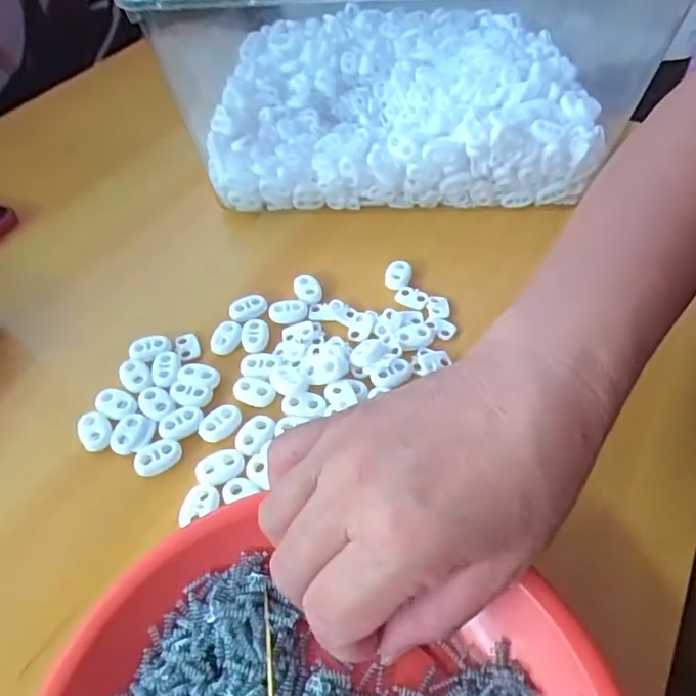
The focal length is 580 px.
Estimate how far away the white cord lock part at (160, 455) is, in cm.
27.7
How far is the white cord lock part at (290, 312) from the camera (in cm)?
33.4
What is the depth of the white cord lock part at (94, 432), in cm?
28.7
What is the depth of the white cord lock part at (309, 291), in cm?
34.6
